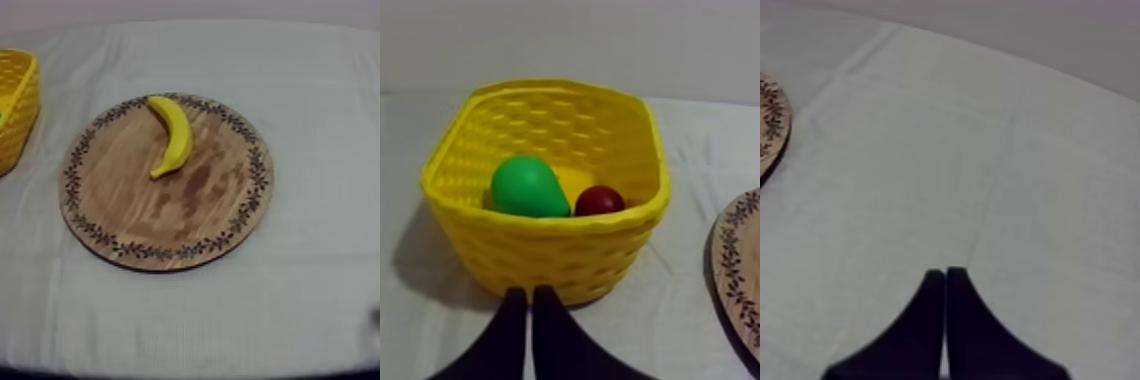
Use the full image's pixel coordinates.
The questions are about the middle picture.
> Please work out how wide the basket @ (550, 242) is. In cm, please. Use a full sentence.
To fit around the basket @ (550, 242), the fingers should spread 17.6 cm.
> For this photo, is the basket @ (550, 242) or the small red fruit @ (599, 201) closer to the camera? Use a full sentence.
Between the basket @ (550, 242) and the small red fruit @ (599, 201), the lens is nearest to the basket.
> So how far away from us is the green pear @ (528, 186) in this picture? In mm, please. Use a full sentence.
The distance from the camera to the green pear @ (528, 186) is 333 mm.
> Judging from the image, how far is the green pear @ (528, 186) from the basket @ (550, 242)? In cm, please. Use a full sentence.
The estimated distance from the basket @ (550, 242) to the green pear @ (528, 186) is 9.6 cm.
